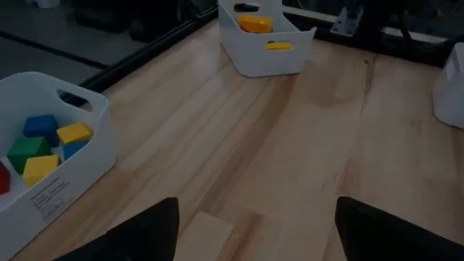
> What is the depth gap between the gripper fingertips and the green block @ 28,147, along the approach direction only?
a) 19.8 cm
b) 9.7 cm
a
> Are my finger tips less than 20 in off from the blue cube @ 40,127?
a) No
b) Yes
b
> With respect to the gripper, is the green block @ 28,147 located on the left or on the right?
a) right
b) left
b
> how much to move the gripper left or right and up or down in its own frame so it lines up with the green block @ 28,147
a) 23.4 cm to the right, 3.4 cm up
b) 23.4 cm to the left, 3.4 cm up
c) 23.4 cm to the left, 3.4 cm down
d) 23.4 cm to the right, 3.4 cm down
c
